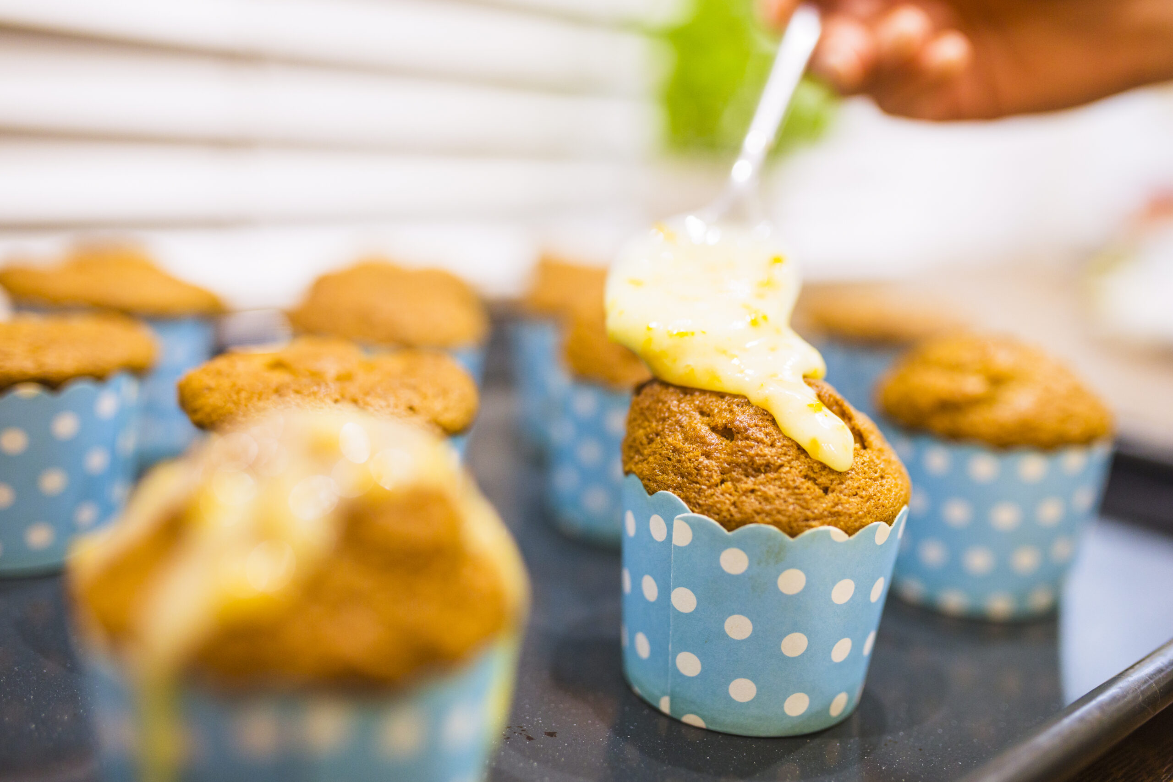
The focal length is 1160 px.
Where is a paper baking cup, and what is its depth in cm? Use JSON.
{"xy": [748, 615], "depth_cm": 24.8}
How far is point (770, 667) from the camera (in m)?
0.251
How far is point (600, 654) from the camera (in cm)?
28.9
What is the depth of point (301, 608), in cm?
17.2
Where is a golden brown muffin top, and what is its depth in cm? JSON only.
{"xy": [304, 560], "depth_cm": 17.6}
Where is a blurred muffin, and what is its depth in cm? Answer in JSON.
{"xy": [331, 384], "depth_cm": 27.3}
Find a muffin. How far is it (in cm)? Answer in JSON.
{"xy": [742, 494], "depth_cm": 24.7}
